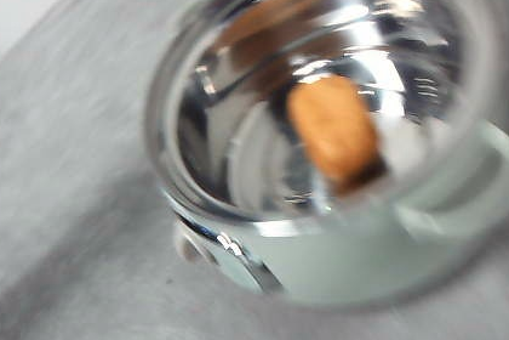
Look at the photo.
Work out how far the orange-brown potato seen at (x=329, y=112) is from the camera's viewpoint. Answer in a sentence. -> It's about 15 in away.
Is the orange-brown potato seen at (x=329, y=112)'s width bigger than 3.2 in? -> no
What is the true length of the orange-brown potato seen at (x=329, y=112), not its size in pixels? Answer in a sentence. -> My estimate is 3 in.
